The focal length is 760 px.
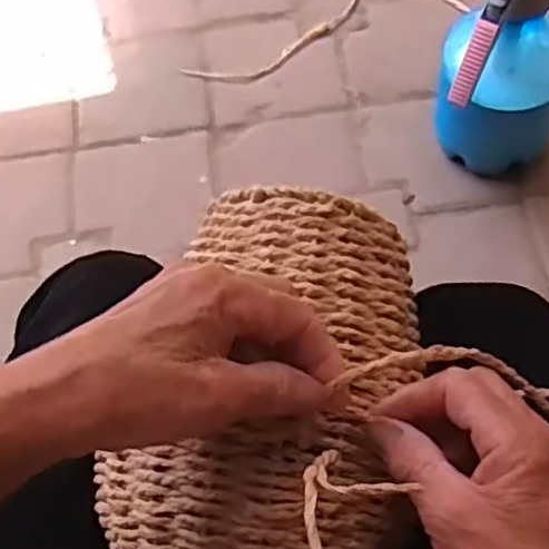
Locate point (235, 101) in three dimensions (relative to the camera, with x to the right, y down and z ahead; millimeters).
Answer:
(-55, -250, 1182)

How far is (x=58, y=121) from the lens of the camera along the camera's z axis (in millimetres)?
1184

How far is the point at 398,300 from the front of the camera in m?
0.391

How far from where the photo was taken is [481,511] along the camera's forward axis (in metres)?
0.281

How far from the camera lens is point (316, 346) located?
311mm

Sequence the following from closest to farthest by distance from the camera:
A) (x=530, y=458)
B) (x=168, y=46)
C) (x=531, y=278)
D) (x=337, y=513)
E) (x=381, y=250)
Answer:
(x=530, y=458)
(x=337, y=513)
(x=381, y=250)
(x=531, y=278)
(x=168, y=46)

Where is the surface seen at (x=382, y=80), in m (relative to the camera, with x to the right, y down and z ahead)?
(0.163, -0.281, 1.174)

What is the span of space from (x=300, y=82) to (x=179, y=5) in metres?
0.267

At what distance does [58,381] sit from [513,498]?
175 millimetres

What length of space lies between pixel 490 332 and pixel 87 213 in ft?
1.877

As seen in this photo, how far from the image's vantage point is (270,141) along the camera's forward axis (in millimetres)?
1130

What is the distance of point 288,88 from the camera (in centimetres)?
118.2

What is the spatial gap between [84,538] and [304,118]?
86.1cm

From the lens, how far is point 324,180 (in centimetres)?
107.1

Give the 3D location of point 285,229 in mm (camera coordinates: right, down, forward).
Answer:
(6, -21, 389)

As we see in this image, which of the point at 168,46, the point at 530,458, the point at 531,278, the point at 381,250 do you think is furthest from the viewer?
the point at 168,46

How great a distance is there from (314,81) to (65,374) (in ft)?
3.232

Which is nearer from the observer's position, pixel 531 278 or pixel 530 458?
pixel 530 458

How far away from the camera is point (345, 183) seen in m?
1.065

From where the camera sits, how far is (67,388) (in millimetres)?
258

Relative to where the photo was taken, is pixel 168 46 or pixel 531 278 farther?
pixel 168 46

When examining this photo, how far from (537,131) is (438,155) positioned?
0.137 meters
